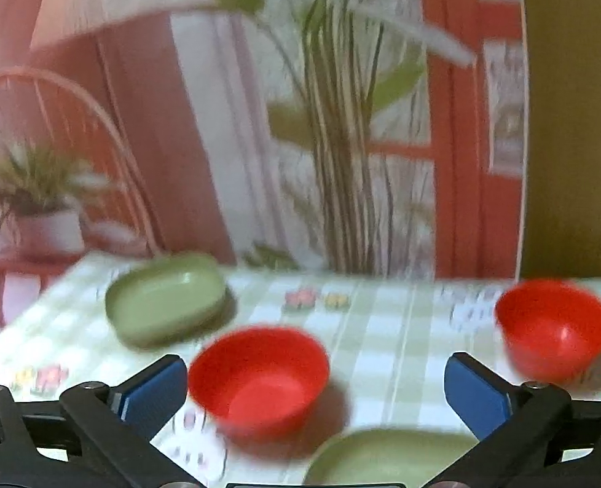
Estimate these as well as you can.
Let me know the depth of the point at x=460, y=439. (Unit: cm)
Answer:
Around 29.1cm.
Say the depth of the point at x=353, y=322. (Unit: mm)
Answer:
481mm or so.
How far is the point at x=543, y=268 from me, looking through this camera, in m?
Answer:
Close to 0.521m.
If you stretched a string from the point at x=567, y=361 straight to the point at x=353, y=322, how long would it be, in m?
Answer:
Best guess: 0.228m.
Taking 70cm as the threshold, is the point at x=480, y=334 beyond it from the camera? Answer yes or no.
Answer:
No
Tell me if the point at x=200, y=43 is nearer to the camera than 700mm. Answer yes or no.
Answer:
Yes
